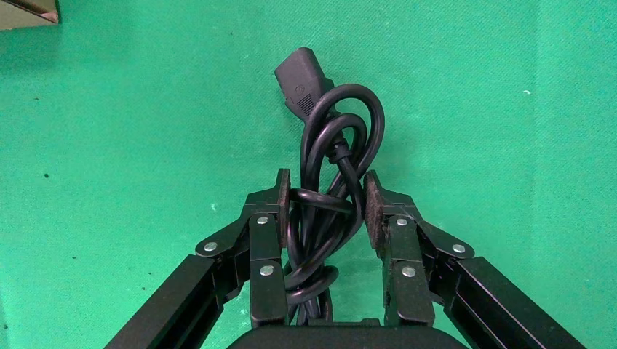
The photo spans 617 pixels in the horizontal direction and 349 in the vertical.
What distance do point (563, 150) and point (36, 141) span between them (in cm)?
30.6

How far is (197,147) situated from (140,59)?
0.190 feet

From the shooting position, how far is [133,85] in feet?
0.584

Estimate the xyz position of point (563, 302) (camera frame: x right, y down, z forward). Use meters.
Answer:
(0.158, 0.078, 0.195)

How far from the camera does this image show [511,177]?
0.182m

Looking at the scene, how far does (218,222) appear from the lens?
0.191 meters

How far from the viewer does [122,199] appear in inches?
7.48

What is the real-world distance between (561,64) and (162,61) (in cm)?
21.9

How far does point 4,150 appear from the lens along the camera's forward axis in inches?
7.40

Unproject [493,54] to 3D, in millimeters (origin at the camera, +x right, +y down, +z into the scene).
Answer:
(100, -68, 171)

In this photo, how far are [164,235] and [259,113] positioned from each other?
95 millimetres

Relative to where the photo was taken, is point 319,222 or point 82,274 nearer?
point 319,222

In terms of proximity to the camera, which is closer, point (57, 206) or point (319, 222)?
point (319, 222)

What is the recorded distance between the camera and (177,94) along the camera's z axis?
7.02 inches

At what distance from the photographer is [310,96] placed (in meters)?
0.150

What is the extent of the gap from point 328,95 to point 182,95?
0.089 m

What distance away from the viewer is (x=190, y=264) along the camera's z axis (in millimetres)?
101

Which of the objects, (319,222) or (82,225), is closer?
(319,222)

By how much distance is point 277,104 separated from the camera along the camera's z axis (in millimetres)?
178

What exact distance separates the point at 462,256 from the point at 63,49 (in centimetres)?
22.5

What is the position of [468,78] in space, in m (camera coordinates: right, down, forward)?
(0.088, -0.055, 0.173)
